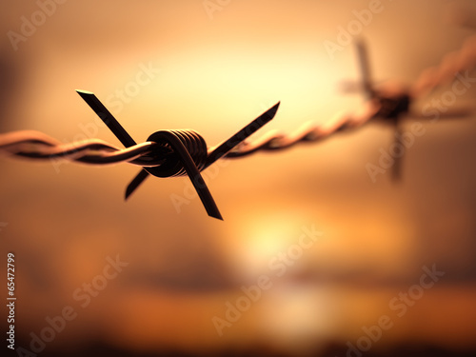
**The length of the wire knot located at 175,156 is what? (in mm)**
About 14 mm, I think.

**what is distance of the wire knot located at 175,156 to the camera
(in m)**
The depth is 0.160 m.

